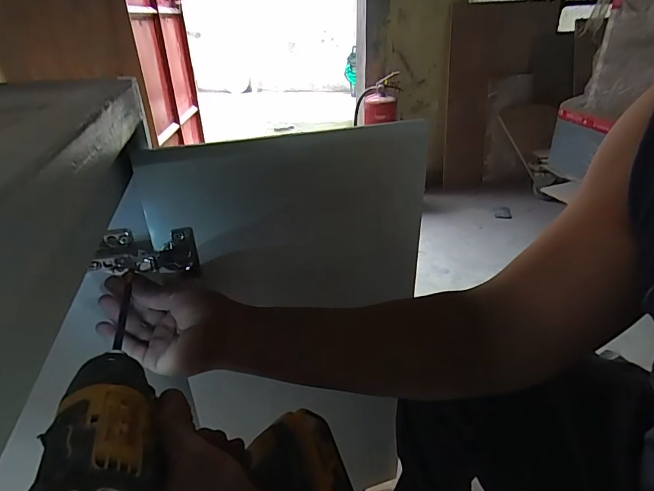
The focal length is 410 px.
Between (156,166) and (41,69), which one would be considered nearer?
(156,166)

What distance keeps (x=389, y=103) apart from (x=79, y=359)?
1.703 metres

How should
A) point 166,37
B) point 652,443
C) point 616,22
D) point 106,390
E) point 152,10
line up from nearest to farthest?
point 106,390 → point 652,443 → point 616,22 → point 152,10 → point 166,37

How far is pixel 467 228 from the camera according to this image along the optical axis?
6.076 feet

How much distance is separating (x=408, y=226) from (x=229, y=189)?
21.1 centimetres

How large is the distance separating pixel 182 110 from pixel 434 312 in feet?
8.931

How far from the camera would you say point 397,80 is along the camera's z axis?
6.527 feet

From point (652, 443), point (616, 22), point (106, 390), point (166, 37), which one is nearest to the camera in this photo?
point (106, 390)

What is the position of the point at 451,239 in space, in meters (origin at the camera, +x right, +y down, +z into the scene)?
(0.524, -0.024, 1.754)

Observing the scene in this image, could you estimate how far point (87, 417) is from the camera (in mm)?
261

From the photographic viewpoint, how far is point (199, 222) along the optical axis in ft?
1.431

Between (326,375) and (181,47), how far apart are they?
8.818ft

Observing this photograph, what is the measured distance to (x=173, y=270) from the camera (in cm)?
45.3

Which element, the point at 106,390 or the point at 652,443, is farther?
the point at 652,443

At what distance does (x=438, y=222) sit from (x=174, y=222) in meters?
1.603

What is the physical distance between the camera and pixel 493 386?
367 mm

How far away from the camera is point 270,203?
0.441 meters

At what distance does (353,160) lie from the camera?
444mm

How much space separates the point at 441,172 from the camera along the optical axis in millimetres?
2136

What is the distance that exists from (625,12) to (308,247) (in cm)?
165.4

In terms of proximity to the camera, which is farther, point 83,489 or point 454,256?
point 454,256

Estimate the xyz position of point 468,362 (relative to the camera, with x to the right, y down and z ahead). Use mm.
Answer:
(125, 103, 366)

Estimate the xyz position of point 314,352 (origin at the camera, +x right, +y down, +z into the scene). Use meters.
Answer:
(-0.011, 0.098, 0.379)
